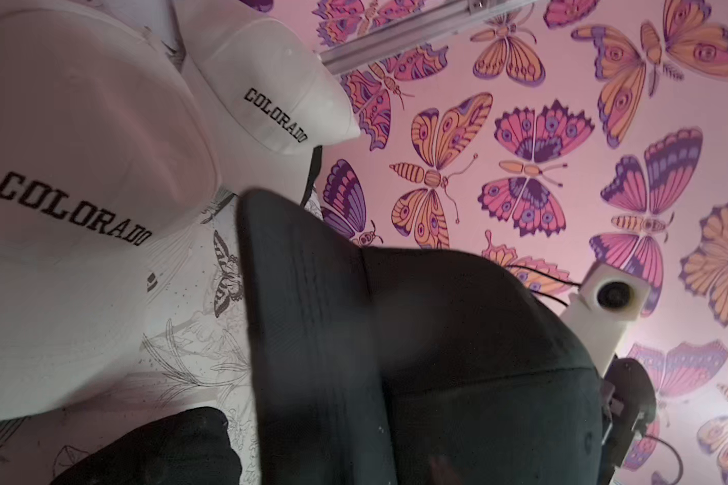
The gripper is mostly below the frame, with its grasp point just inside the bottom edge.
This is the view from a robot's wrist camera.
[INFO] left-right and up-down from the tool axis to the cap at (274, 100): Left 98 mm, then up 80 mm.
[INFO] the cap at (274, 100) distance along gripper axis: 352 mm.
